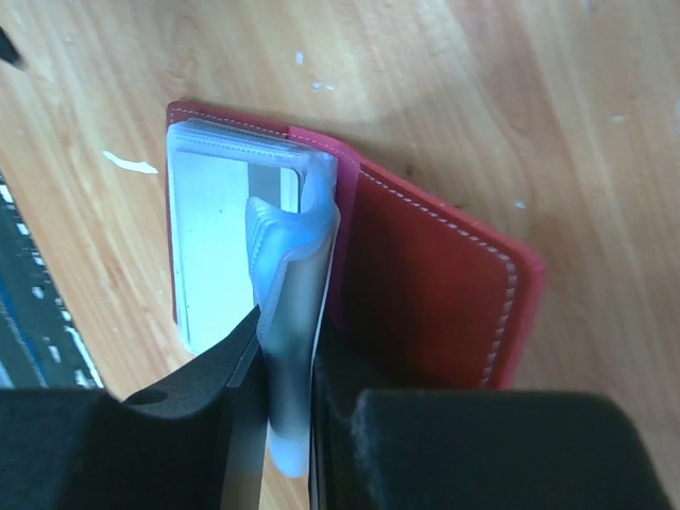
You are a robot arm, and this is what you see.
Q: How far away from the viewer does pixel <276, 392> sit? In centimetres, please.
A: 10.5 cm
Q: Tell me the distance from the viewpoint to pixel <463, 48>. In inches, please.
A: 5.0 in
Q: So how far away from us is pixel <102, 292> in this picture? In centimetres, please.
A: 24.2 cm
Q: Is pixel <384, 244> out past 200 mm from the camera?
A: no
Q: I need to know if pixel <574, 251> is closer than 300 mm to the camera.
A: yes
